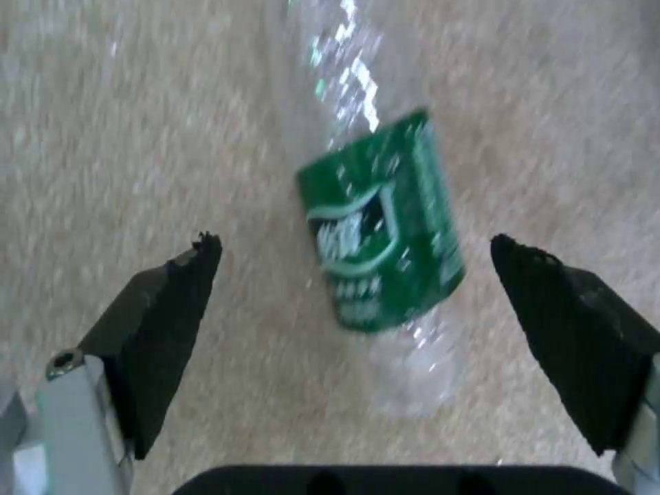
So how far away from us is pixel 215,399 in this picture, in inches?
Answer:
5.8 in.
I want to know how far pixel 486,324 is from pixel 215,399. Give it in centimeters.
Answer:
It comes to 16.1 cm.
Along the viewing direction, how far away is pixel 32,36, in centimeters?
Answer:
11.4 cm.
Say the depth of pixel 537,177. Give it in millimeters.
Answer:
Approximately 212 mm.
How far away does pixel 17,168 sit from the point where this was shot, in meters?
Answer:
Estimated at 0.115 m.
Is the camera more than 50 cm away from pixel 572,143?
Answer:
no
